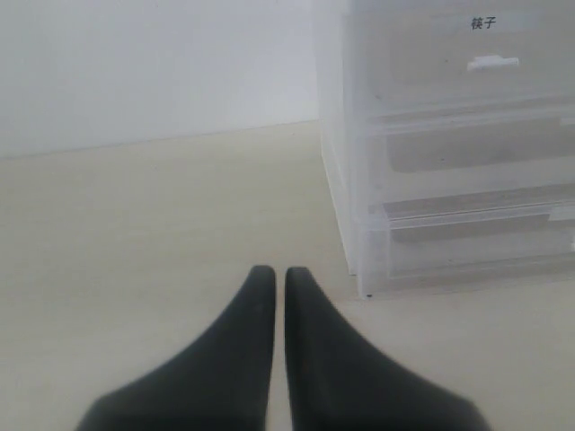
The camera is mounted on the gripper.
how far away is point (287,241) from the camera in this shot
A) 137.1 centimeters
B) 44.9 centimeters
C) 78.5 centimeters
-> B
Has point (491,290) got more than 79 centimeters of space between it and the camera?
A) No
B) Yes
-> A
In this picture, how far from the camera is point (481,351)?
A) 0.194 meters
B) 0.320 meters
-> B
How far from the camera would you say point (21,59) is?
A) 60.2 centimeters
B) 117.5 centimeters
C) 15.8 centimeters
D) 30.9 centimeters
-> A
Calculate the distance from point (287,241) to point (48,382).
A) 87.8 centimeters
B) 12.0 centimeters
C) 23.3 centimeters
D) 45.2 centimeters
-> C
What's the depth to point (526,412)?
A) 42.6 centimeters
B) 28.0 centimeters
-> B
